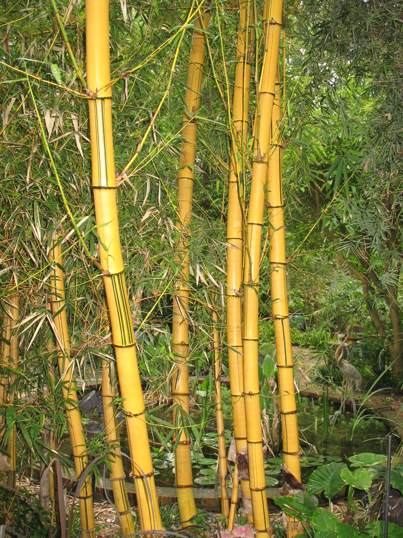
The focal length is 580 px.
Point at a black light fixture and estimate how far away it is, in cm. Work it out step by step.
Location: (90, 409)
Edge pixels: (89, 392), (95, 435)
Size in the image = sqrt((95 - 89)^2 + (435 - 392)^2) = 43 px
Physical size ≈ 28.0 cm
Depth = focal length * physical size / size in the image = 580 * 28.0 / 43 = 377.7 cm
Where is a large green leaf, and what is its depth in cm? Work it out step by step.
Location: (298, 505)
Edge pixels: (274, 501), (316, 508)
Size in the image = sqrt((316 - 274)^2 + (508 - 501)^2) = 43 px
Physical size ≈ 20.4 cm
Depth = focal length * physical size / size in the image = 580 * 20.4 / 43 = 275.2 cm
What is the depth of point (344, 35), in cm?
293.3
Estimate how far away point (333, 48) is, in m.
2.980
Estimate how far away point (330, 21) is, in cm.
292.1
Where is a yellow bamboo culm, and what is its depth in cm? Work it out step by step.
Location: (183, 270)
Edge pixels: (183, 522), (206, 10)
Size in the image = sqrt((206 - 183)^2 + (522 - 10)^2) = 513 px
Physical size ≈ 255.4 cm
Depth = focal length * physical size / size in the image = 580 * 255.4 / 513 = 288.8 cm
